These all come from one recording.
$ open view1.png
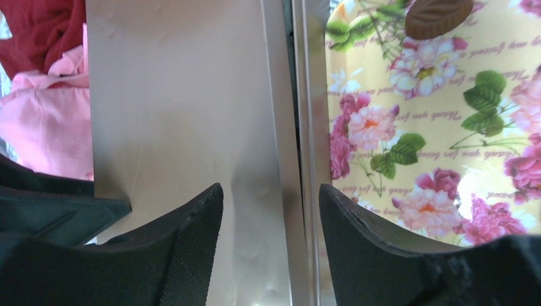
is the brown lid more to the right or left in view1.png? right
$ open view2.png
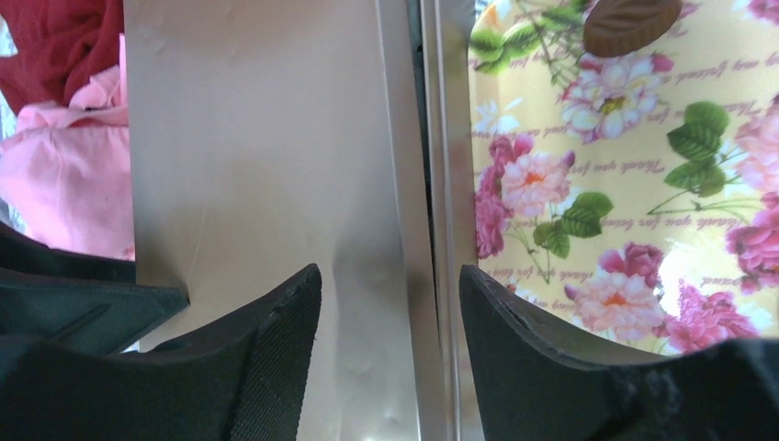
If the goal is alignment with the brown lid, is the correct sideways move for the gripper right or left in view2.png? right
